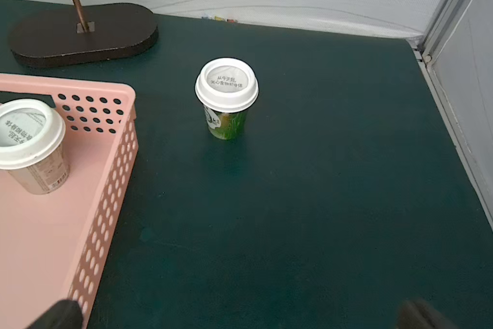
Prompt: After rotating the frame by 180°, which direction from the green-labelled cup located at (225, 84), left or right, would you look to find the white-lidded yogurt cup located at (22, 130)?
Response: Right

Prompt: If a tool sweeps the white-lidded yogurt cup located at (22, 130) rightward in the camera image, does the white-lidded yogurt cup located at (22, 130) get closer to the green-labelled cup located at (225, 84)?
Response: Yes

